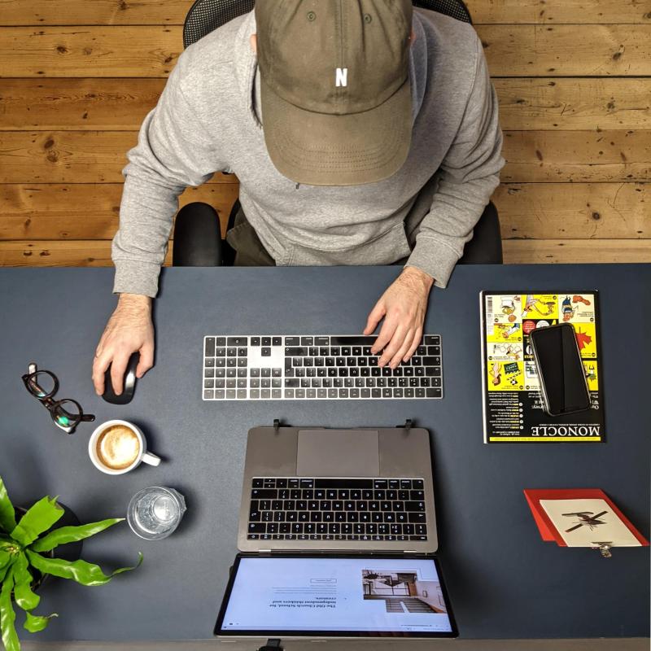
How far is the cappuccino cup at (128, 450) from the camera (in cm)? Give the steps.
Edge pixels: (89, 458), (160, 458)
True size ≈ 13.2 cm
Size in pixels = 160 - 89 = 71 px
Focal length ≈ 530 px
Depth = focal length × true size / size in pixels = 530 × 13.2 / 71 = 98.5 cm
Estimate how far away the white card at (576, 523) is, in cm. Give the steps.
Edge pixels: (539, 499), (643, 545)
True size ≈ 19.7 cm
Size in pixels = √((643 - 539)² + (545 - 499)²) = 114 px
Depth = focal length × true size / size in pixels = 530 × 19.7 / 114 = 91.6 cm
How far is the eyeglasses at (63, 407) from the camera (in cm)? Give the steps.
Edge pixels: (31, 363), (88, 422)
True size ≈ 15.4 cm
Size in pixels = √((88 - 31)² + (422 - 363)²) = 82 px
Depth = focal length × true size / size in pixels = 530 × 15.4 / 82 = 99.5 cm
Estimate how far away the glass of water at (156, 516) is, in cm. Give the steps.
Edge pixels: (126, 513), (185, 513)
True size ≈ 10.7 cm
Size in pixels = 185 - 126 = 59 px
Depth = focal length × true size / size in pixels = 530 × 10.7 / 59 = 96.1 cm
